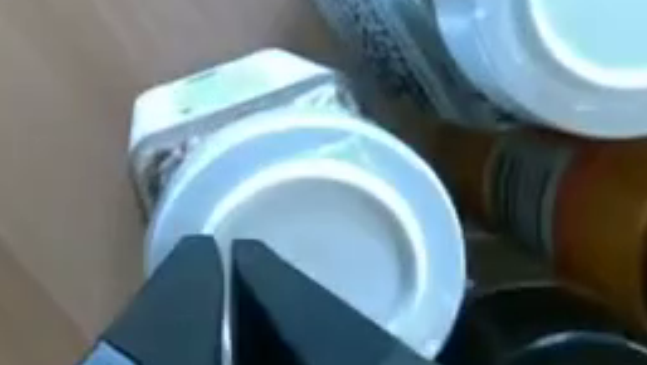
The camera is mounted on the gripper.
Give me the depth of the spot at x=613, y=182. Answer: ~0.153 m
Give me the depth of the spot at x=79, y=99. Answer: ~0.206 m
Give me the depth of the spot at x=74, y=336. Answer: ~0.267 m
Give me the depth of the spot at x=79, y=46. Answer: ~0.203 m
